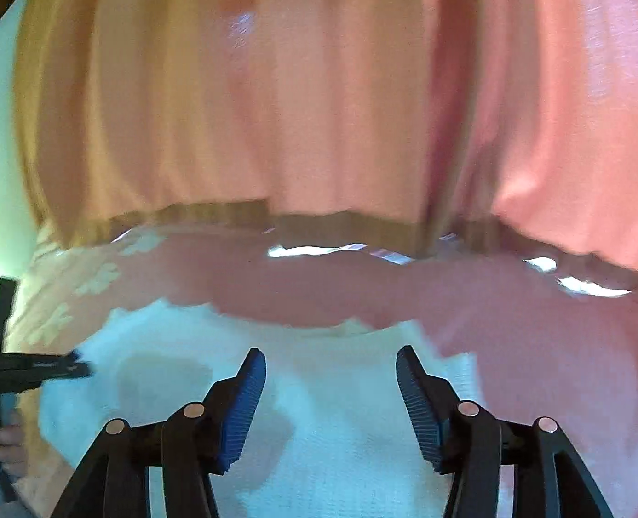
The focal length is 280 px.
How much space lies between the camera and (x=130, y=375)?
262 millimetres

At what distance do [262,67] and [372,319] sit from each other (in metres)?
0.40

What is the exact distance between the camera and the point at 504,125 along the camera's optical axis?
345 millimetres

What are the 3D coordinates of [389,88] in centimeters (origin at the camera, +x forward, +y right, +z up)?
(33.8, 9.5, 24.0)

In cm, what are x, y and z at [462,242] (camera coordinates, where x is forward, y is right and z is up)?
(49.5, 27.3, 3.5)

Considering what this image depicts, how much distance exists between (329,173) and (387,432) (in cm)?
36.5

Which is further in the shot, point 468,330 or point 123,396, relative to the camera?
point 468,330

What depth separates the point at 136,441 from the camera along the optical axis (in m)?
0.06

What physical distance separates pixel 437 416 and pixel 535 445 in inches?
1.36

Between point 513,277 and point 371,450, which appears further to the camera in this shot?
point 513,277

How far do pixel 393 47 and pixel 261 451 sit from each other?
19.70 inches

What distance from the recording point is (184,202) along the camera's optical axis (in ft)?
1.72

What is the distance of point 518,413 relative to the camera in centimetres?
21.0

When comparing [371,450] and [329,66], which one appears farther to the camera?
[329,66]

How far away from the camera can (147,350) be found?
301 millimetres

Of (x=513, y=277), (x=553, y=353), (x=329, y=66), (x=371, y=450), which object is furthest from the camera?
(x=513, y=277)

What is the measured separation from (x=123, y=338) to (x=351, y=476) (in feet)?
1.08

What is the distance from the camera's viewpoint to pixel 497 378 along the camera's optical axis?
254 mm

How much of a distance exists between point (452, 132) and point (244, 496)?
1.673 feet

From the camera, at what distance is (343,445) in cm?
21.2

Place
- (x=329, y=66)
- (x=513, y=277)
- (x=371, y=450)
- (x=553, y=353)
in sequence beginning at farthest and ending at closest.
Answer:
(x=513, y=277) → (x=329, y=66) → (x=553, y=353) → (x=371, y=450)

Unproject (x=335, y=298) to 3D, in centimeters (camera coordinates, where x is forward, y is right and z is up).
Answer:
(38.5, 2.2, -5.5)

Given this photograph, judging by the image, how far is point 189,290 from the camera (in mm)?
404
